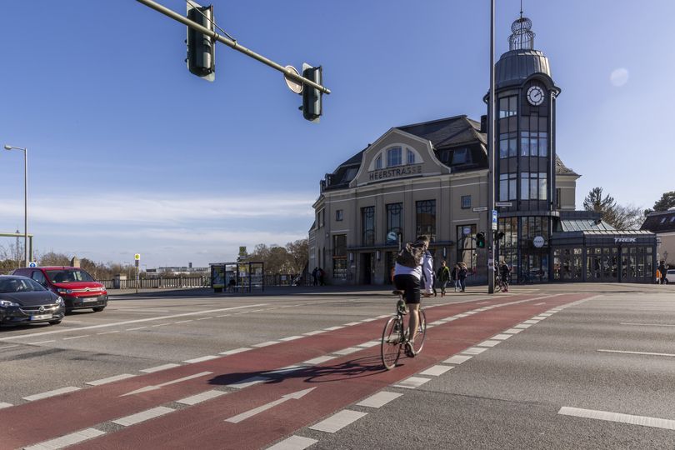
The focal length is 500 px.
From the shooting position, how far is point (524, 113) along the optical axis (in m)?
38.8

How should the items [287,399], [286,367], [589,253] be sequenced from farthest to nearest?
[589,253]
[286,367]
[287,399]

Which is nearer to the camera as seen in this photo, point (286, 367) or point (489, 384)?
point (489, 384)

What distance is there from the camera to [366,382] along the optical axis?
21.3 feet

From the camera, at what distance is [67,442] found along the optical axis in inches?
181

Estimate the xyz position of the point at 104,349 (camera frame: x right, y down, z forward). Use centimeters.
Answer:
(-449, 240, 969)

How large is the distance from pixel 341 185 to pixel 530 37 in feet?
67.6

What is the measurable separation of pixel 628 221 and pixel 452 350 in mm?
65964

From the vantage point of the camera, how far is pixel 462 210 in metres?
38.8

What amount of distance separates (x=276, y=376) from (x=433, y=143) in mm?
37660

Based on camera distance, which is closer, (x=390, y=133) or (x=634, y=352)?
(x=634, y=352)

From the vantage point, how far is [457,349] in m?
8.65

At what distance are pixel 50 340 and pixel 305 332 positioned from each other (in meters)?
5.60

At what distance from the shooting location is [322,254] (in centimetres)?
5175

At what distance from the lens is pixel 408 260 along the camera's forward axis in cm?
761

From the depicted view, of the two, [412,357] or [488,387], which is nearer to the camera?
[488,387]

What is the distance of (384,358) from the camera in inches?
284

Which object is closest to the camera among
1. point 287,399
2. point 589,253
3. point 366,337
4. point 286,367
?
point 287,399

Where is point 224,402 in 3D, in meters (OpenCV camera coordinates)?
(-1.29, 2.03, 5.73)

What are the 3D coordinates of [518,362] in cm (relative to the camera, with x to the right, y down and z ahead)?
(270, 205, 748)

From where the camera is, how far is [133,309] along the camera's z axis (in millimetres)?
19562

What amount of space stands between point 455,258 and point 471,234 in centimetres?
222

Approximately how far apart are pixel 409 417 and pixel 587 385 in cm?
261
